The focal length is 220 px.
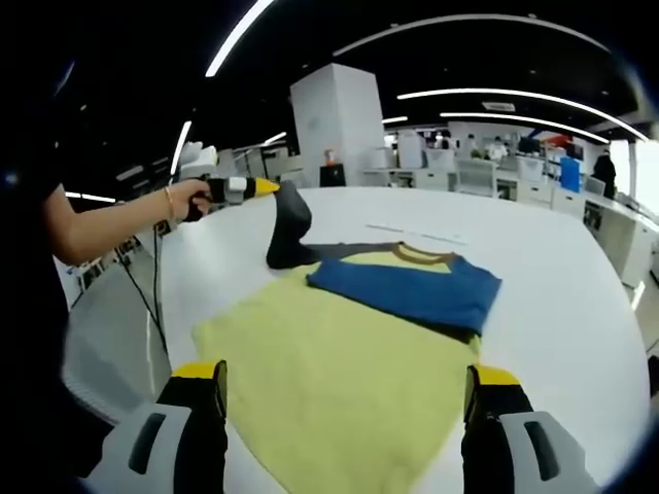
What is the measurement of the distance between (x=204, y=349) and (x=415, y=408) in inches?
11.29

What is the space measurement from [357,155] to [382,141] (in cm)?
70.8

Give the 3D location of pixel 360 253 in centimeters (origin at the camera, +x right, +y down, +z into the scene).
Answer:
(4.0, -2.4, 45.1)

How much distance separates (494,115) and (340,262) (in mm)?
7018

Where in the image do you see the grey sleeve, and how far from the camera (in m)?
(288, 232), 0.394 m

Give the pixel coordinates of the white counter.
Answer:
[535, 257]

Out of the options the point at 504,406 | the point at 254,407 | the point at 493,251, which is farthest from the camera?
the point at 493,251

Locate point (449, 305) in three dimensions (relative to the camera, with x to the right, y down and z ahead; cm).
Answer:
(14.4, 5.4, 26.5)

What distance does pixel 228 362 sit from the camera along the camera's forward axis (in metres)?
0.236

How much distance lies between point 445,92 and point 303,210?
5.383 meters

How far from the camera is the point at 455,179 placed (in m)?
1.960

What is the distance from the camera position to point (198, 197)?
0.289m

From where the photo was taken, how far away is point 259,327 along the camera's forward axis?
0.956 feet

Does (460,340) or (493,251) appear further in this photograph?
(493,251)

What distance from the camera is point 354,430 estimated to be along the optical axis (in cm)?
15.0

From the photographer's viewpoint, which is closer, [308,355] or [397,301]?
[308,355]

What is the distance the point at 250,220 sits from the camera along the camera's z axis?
954mm

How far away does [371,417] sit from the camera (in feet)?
0.524

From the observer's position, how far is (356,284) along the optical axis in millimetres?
348
